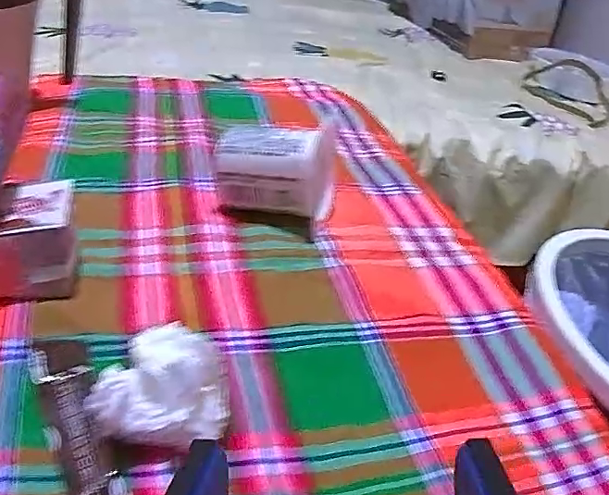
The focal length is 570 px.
Prompt: Need the closer of the surface at (10, 196) and the surface at (289, 49) to the camera.
Response: the surface at (10, 196)

Prompt: How far is the surface at (10, 196) located from the surface at (289, 49)?
Response: 32.4 inches

Prompt: Which of the surface at (528, 424) or the surface at (217, 426) is the shorter distance from the camera?
Response: the surface at (217, 426)

Prompt: The surface at (187, 353) is how far from the camera?
Response: 7.2 inches

Prompt: need distance the surface at (53, 172) to the surface at (267, 229)
Response: 5.8 inches

